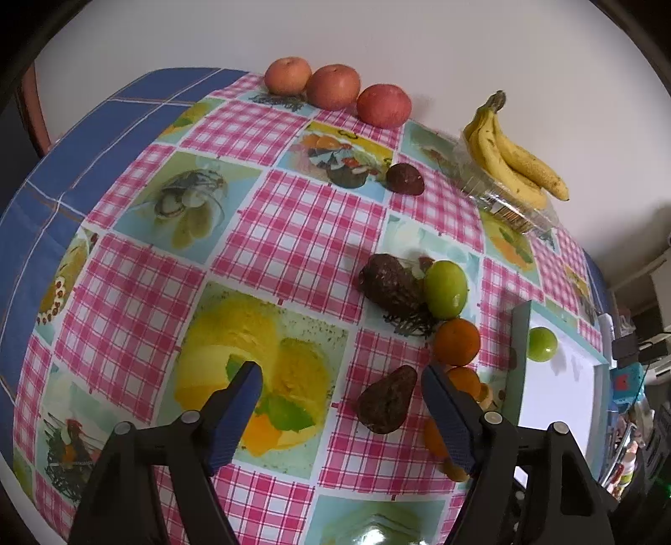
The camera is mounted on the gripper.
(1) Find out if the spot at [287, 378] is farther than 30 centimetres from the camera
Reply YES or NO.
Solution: NO
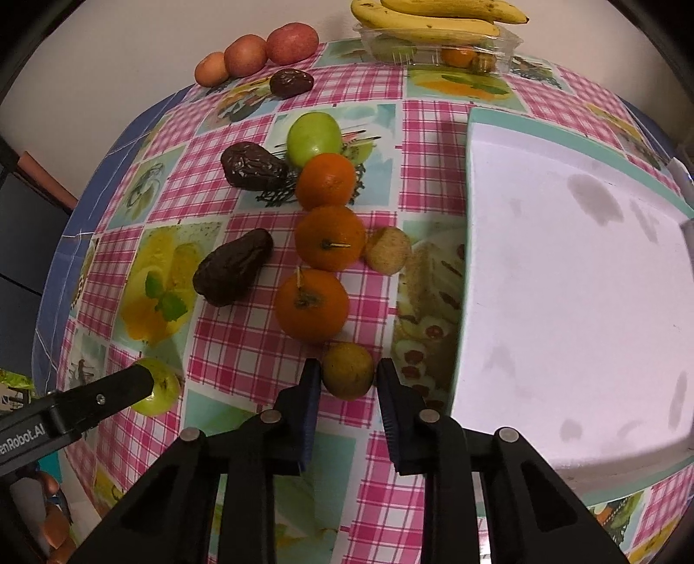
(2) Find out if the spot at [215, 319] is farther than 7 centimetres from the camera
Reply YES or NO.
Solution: YES
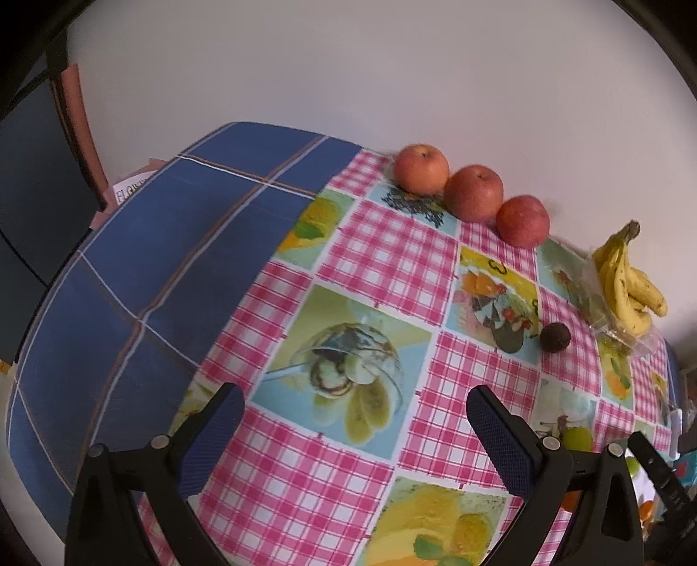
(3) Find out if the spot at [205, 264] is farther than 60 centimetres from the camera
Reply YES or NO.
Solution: NO
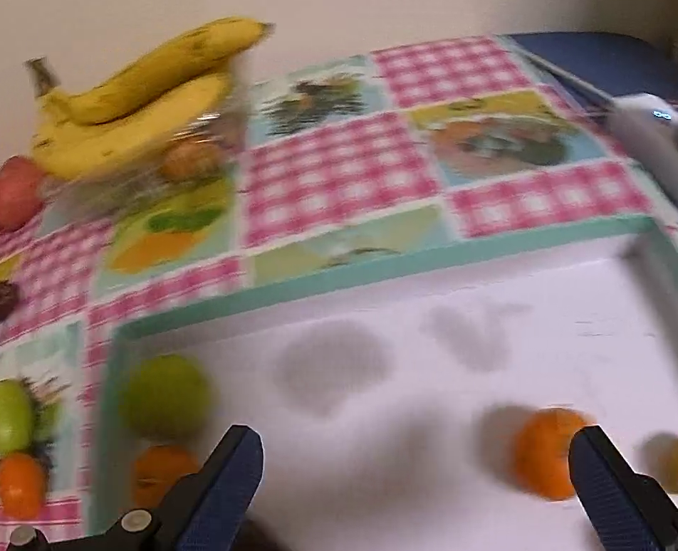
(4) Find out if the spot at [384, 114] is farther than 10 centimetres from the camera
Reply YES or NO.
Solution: YES
